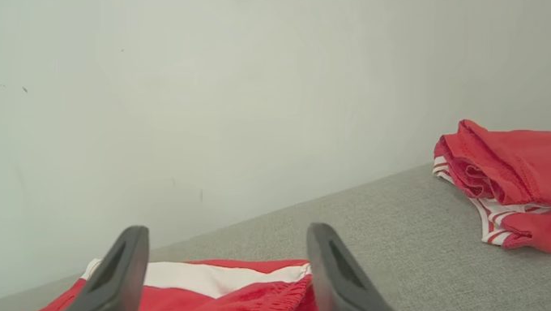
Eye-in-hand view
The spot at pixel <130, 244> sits 95 mm from the camera.
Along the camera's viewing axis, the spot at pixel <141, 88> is 595 mm out.
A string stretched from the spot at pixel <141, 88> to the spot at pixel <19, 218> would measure 319 mm.
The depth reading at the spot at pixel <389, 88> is 610 mm.
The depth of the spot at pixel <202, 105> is 605 mm.
